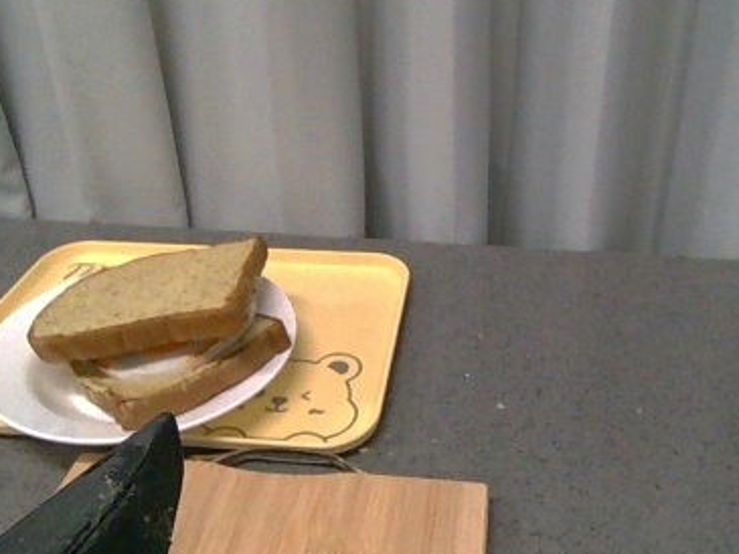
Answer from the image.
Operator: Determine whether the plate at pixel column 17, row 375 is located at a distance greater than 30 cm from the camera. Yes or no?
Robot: Yes.
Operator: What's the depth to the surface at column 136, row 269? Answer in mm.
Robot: Roughly 569 mm.
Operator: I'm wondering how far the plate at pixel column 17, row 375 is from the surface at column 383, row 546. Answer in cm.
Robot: I get 27.4 cm.
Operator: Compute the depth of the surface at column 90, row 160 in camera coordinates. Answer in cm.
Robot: About 72.3 cm from the camera.
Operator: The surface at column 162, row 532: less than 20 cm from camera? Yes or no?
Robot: Yes.
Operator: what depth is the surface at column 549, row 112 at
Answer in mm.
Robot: It's 677 mm away.
